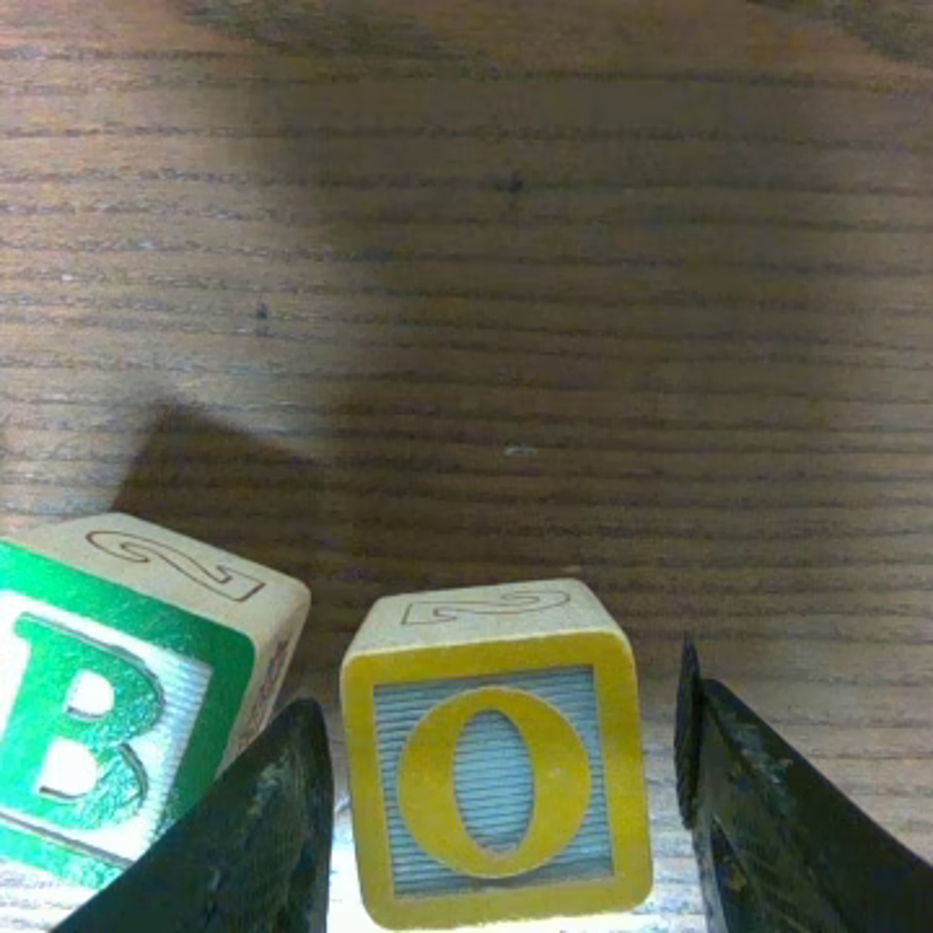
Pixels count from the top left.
Moving the center of a region of interest from the wooden cube at <120, 638> over to the block at <488, 669>, is the horizontal move to the right or left? right
Relative to the wooden cube at <120, 638>, is steering to the left a move away from or toward it? toward
